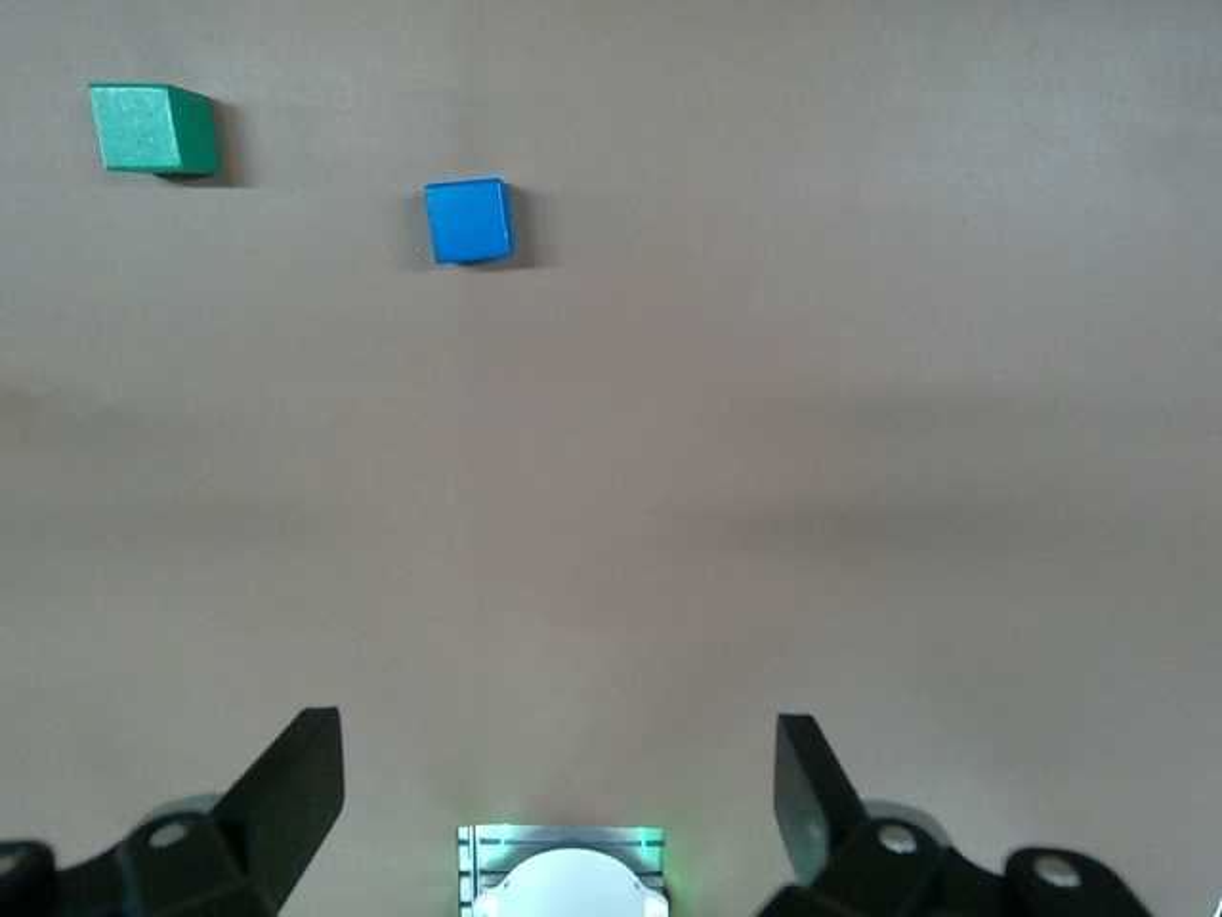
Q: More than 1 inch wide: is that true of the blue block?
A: yes
